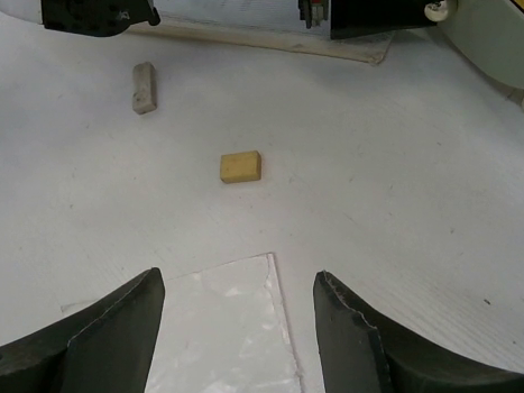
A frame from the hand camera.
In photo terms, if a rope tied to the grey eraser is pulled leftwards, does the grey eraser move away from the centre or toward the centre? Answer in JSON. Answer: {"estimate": "away from the centre"}
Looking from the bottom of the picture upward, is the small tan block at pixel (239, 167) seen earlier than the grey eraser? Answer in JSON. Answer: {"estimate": "yes"}
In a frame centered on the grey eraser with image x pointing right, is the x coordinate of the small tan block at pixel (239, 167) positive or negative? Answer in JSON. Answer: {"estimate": "positive"}
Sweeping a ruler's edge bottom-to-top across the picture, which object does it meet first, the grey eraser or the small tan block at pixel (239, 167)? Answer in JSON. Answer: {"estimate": "the small tan block"}
